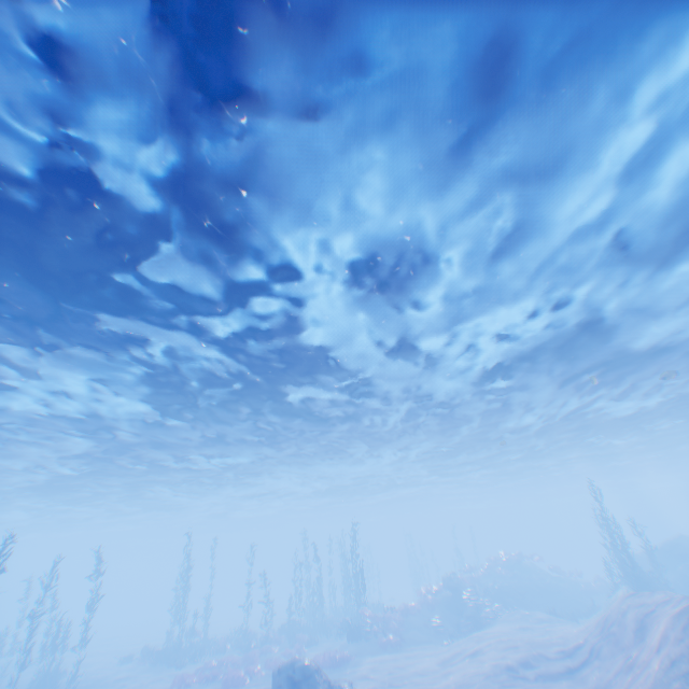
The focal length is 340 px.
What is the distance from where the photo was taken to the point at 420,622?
84.3ft

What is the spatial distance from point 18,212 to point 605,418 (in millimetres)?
33760

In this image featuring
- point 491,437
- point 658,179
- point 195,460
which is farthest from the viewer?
point 491,437

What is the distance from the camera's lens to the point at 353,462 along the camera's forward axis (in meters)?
31.2

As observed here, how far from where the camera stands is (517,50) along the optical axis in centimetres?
600

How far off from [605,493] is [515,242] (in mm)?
94635

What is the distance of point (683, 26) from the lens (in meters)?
5.91

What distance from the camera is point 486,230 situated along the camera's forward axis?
9.41 metres

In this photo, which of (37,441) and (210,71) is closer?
(210,71)

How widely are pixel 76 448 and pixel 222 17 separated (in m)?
24.9

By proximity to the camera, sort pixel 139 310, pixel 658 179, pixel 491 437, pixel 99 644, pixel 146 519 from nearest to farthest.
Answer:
1. pixel 658 179
2. pixel 139 310
3. pixel 491 437
4. pixel 99 644
5. pixel 146 519

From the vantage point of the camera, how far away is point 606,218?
9.39 meters

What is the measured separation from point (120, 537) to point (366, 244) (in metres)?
85.9

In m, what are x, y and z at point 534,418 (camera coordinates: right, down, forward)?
(13.50, 5.24, 24.47)

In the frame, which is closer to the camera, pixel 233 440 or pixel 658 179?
pixel 658 179

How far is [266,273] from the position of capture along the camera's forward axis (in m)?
10.1

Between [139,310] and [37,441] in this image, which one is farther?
[37,441]

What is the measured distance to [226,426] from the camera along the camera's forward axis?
67.6ft

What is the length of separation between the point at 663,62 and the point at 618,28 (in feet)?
4.39

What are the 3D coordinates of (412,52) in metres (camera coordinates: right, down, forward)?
(1.17, -5.00, 5.90)

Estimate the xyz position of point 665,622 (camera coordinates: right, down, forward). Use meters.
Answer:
(10.27, 8.89, 11.01)

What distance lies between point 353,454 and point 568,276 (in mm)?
21995

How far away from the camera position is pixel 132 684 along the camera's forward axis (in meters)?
21.2
